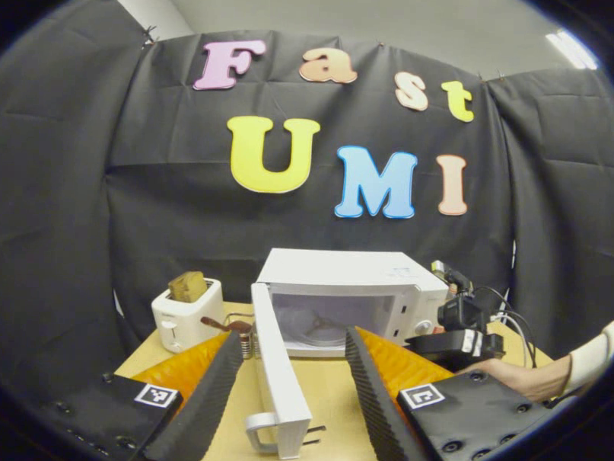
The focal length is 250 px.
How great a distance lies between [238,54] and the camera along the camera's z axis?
81.0 cm

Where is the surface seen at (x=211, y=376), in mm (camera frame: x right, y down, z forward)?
(-43, 77, 87)

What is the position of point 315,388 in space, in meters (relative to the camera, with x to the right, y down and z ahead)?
(0.025, 0.411, 0.446)

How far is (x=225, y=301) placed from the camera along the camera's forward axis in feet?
3.004

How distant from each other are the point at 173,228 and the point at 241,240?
0.275m

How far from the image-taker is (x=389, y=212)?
3.301 feet

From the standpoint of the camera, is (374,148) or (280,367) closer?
(280,367)

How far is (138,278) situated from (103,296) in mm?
185

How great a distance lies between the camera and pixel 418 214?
3.356ft

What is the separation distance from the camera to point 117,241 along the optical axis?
0.752 meters

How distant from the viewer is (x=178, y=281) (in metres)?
0.563

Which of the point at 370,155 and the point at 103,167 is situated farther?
the point at 370,155

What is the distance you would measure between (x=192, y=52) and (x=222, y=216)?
36.48 inches

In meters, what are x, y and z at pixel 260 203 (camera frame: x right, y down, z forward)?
(-0.175, -0.117, 0.901)

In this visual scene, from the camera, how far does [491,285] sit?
40.93 inches

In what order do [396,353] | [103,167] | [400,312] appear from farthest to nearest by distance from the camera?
[103,167], [400,312], [396,353]

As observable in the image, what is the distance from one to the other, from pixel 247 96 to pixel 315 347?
1030 millimetres

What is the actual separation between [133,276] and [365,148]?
1152mm

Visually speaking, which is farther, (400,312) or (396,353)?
(400,312)

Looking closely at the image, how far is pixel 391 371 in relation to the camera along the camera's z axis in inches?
3.60

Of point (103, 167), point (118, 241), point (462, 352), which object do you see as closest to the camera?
point (462, 352)

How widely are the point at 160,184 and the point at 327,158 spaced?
667mm

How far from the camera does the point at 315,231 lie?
3.161 feet
